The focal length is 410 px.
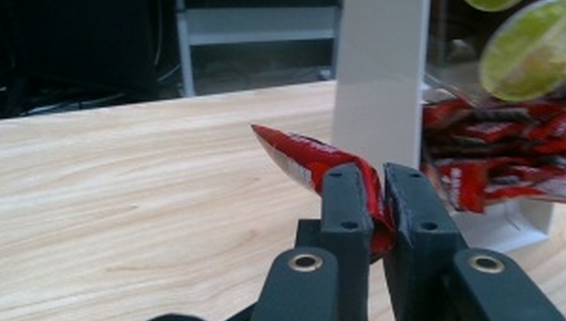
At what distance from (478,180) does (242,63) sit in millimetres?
2132

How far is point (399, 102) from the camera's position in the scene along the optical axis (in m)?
0.235

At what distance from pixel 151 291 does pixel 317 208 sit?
135 millimetres

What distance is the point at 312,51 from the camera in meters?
2.256

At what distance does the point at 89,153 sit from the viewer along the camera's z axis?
1.254 feet

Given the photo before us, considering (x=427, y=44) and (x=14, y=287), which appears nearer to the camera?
(x=427, y=44)

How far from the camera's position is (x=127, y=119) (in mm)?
435

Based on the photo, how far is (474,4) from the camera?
179 mm

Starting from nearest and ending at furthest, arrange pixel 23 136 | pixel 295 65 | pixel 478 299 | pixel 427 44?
pixel 478 299 < pixel 427 44 < pixel 23 136 < pixel 295 65

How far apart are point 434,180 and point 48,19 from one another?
1.726m

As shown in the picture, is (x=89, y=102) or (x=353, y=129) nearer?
(x=353, y=129)

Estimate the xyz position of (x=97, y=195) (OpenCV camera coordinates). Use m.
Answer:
(-0.143, 0.028, 0.335)

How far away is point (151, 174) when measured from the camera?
14.13 inches

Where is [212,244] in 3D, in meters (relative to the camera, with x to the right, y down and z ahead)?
(-0.049, 0.059, 0.293)

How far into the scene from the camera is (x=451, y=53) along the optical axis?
202 mm

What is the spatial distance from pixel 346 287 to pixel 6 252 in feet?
0.931

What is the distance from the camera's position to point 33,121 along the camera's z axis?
16.76 inches

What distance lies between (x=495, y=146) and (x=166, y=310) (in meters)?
0.211

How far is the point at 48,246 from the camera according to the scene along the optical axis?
0.289 m

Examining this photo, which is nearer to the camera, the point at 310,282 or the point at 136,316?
the point at 310,282

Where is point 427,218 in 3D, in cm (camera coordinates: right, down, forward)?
(2.9, 1.2, 8.0)

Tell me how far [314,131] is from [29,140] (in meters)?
0.263

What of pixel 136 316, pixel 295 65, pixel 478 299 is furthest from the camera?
pixel 295 65
